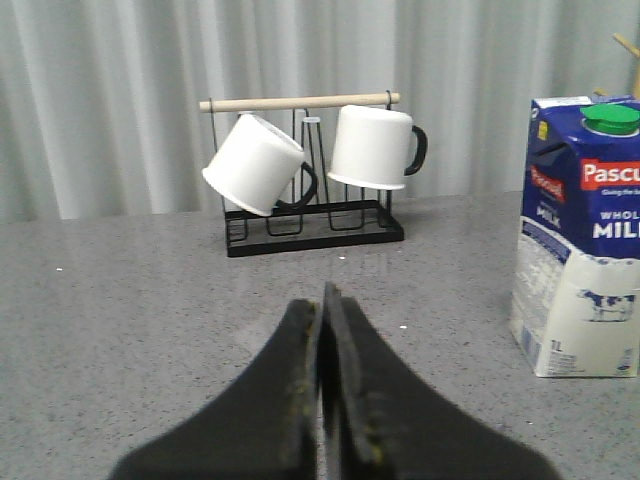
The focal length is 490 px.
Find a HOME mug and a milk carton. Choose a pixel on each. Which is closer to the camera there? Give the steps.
HOME mug: pixel (258, 159), depth ≈ 53.5 cm
Milk carton: pixel (574, 322), depth ≈ 35.6 cm
Depths: 35.6 < 53.5
Closer: milk carton
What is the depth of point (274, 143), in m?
0.533
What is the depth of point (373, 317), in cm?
47.0
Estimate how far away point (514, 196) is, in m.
0.800
